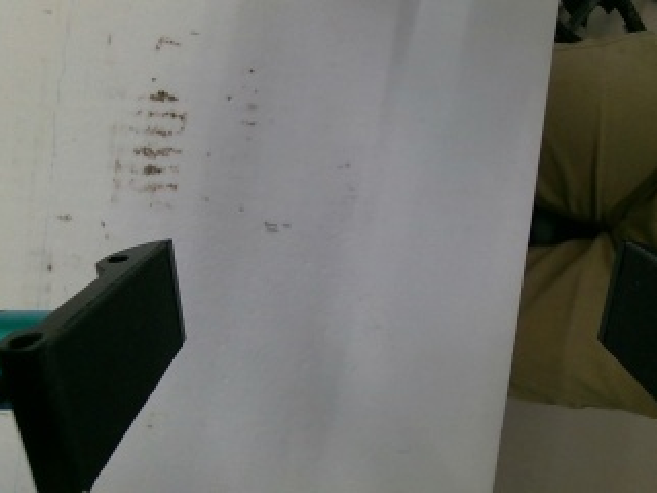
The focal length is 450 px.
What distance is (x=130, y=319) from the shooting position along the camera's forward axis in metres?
0.081

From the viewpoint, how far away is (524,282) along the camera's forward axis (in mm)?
425

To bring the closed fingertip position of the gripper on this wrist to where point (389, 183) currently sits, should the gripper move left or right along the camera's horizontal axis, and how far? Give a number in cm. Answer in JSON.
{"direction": "right", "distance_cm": 2.2}

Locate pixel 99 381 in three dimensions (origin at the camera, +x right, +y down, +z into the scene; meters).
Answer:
(-0.036, 0.021, 0.072)

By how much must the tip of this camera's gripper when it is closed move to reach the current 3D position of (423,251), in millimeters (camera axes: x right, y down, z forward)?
(44, -3, 164)

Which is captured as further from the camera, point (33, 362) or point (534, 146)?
point (534, 146)

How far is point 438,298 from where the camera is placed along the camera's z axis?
277 mm

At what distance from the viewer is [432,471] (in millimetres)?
277

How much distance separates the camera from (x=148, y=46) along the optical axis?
0.903 feet

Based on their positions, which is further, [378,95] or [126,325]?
[378,95]

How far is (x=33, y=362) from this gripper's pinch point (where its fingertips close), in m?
0.076

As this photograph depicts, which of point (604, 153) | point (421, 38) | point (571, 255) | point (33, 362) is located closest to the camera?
point (33, 362)

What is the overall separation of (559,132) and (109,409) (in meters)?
0.431

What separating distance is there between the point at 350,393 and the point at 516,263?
0.133m

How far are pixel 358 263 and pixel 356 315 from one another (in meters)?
0.032

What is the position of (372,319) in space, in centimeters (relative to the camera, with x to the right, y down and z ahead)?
(2.8, 4.5, 27.7)

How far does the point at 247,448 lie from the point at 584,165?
378 mm

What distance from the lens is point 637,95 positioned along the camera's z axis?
37.6 centimetres

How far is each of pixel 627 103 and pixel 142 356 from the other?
44.5cm

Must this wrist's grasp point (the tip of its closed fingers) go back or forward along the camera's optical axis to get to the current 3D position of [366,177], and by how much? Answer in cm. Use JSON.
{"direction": "forward", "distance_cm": 16.4}

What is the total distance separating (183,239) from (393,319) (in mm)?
138

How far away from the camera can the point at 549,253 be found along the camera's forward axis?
1.470ft

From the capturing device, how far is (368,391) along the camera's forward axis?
0.277 m

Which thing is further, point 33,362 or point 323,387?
point 323,387

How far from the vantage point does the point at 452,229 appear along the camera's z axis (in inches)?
10.87

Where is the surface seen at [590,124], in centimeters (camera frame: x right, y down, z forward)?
(23.8, -11.1, 39.0)

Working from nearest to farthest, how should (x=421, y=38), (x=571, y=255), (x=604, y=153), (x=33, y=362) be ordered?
(x=33, y=362) → (x=421, y=38) → (x=604, y=153) → (x=571, y=255)
